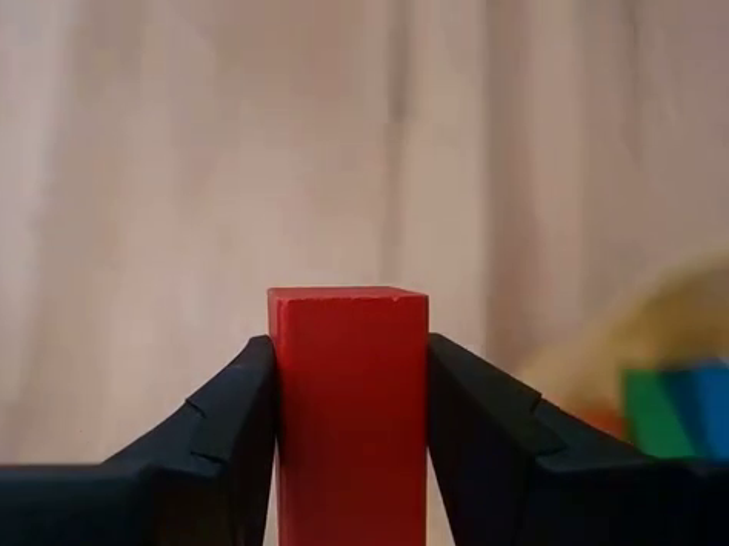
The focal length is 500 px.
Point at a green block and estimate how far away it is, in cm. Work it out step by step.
Position in the image: (655, 429)
Opposite edges: (627, 429), (674, 406)
Span in the image = √((674 - 627)² + (429 - 406)²) = 52 px
Physical span ≈ 2.2 cm
Depth = focal length × physical span / span in the image = 500 × 2.2 / 52 = 21.2 cm
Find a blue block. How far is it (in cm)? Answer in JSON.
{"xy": [725, 394], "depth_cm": 21.5}
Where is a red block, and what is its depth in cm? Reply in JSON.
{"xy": [348, 331], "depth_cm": 9.0}
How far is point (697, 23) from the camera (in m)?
0.254
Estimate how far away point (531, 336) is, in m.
0.239
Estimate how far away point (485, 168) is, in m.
0.256
